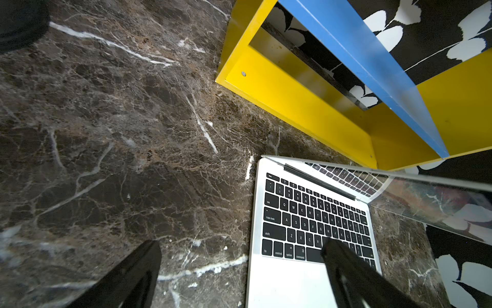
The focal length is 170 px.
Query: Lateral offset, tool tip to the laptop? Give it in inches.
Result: Right by 4.9 inches.
